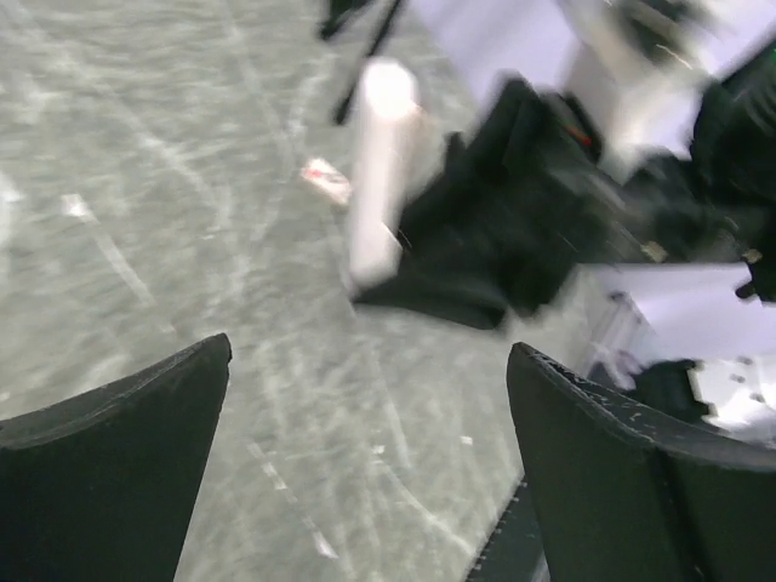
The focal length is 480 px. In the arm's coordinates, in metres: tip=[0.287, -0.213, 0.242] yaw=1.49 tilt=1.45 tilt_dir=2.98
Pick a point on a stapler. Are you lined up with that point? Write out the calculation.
Stapler: at (382, 170)
Going straight down, the gripper lands at: (180, 466)
Error right in the image: about 0.001 m
Error up in the image: about 0.075 m
Image right, in the arm's axes = (cos(yaw), sin(yaw)) = (cos(1.49), sin(1.49)) = (0.081, 0.997)
Image up, in the arm's axes = (-sin(yaw), cos(yaw)) = (-0.997, 0.081)
Move = error right * image right + error up * image up = 0.001 * (0.081, 0.997) + 0.075 * (-0.997, 0.081) = (-0.075, 0.007) m
New position = tip + move = (0.287, -0.213) + (-0.075, 0.007) = (0.212, -0.206) m
Distance to move = sqrt((-0.075)^2 + 0.007^2) = 0.075 m
Lined up (within 0.02 m)? 0.075 >= 0.02, so no
